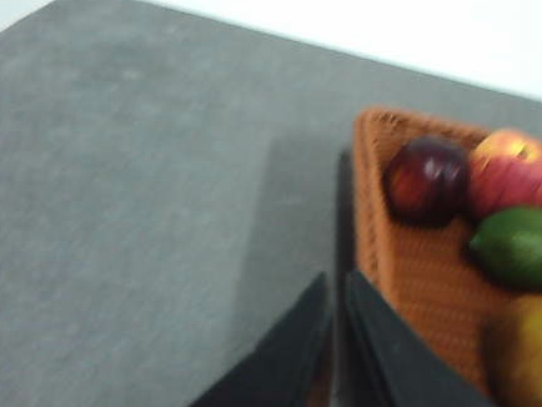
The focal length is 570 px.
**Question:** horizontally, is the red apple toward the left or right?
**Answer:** right

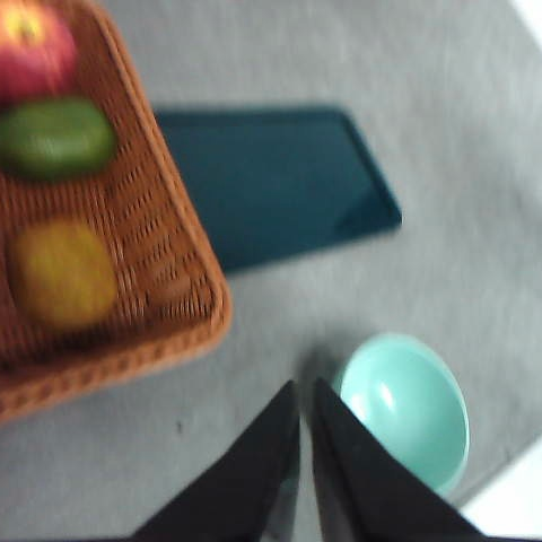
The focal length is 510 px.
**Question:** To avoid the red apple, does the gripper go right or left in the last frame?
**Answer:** right

